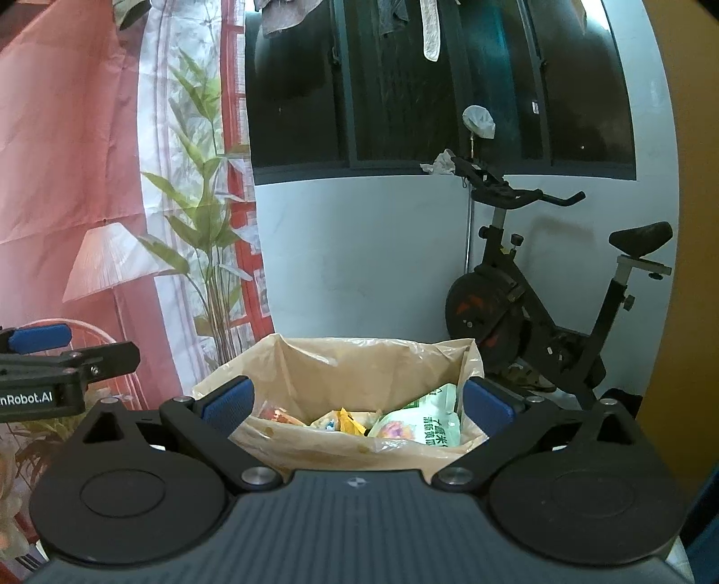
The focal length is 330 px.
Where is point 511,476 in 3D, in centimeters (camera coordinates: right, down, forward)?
(2.9, 3.4, 5.3)

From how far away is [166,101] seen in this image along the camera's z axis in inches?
22.49

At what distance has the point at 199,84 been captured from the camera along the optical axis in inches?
25.53

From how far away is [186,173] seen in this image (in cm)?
66.9

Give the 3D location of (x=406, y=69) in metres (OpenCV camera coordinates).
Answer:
(0.265, -1.233, 1.492)

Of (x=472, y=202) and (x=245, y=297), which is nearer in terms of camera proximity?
(x=245, y=297)

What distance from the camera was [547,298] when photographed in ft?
4.482

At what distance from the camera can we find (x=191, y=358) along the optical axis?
2.383ft

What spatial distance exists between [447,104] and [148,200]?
1.668m

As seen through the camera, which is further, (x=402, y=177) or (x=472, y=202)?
(x=472, y=202)

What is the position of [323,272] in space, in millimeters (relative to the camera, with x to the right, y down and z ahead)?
(-140, -103, 1365)

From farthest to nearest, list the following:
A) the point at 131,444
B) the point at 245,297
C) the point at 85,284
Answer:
the point at 245,297 → the point at 85,284 → the point at 131,444

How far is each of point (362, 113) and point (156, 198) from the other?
1174mm

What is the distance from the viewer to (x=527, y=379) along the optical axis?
1.389 m

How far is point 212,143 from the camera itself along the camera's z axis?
2.389 feet

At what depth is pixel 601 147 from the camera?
3.345 feet

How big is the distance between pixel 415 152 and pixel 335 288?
2.738 ft

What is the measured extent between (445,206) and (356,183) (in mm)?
508

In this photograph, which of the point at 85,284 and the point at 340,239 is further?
the point at 340,239

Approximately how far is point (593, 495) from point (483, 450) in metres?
0.028

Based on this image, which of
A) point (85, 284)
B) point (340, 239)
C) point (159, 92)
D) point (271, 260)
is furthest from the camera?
point (340, 239)

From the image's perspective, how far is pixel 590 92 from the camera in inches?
38.26

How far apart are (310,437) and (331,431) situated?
0.80 inches
